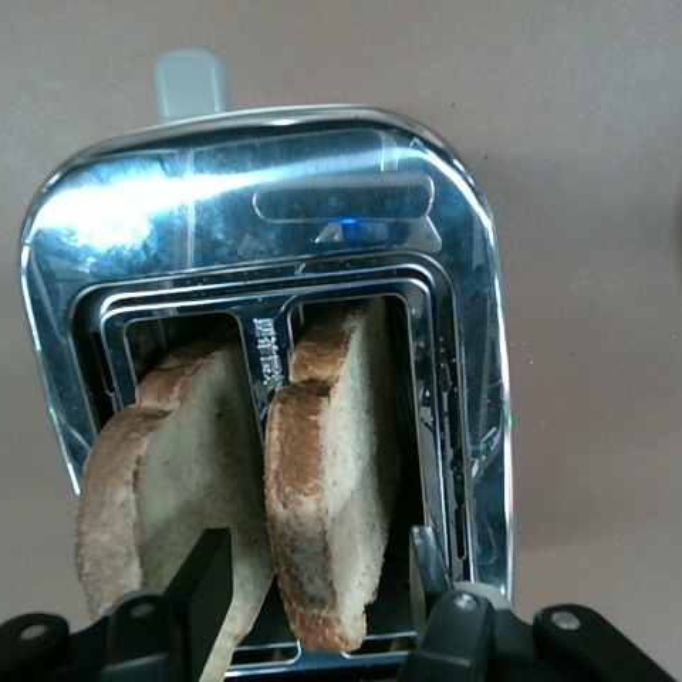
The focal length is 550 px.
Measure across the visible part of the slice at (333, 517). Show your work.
Actual span: about 10.1 cm
Edge pixels: (328, 311), (337, 651)
Apparent span = sqrt((337 - 328)^2 + (651 - 311)^2) = 340 px
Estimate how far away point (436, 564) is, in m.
0.134
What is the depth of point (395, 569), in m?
0.211
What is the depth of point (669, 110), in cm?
31.5
